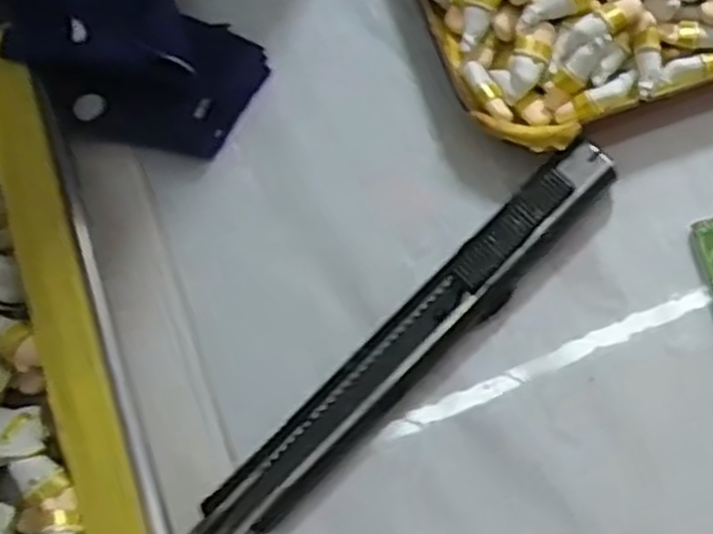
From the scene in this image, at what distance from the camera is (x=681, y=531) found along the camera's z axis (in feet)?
0.555

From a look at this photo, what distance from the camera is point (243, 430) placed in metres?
0.207

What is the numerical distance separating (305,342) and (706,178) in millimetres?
108

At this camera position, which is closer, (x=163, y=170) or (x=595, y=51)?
(x=595, y=51)

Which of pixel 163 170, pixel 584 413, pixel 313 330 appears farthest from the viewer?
pixel 163 170

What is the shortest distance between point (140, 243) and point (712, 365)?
14.8 cm

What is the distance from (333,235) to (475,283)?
0.138 ft

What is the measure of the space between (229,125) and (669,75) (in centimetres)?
11.6

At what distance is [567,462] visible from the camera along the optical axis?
7.06 inches

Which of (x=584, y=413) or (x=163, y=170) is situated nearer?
(x=584, y=413)

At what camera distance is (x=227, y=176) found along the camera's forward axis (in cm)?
22.4

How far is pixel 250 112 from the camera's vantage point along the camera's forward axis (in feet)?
0.743

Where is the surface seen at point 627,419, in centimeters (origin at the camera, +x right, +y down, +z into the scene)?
(6.3, 3.6, 17.8)

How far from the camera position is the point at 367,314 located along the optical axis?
0.203 metres

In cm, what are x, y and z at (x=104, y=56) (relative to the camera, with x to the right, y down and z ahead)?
(-5.6, -5.0, 21.3)

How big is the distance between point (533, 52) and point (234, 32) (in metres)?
0.084

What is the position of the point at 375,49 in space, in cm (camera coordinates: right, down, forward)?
(0.7, -5.9, 22.1)

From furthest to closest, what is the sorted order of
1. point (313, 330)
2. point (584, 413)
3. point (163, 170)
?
point (163, 170) > point (313, 330) > point (584, 413)

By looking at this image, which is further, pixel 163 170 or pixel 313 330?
pixel 163 170

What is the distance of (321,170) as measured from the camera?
21.6 centimetres

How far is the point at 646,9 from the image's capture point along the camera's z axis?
0.183 meters

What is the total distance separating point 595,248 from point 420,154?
2.07 inches

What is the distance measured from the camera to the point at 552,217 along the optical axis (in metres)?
0.186
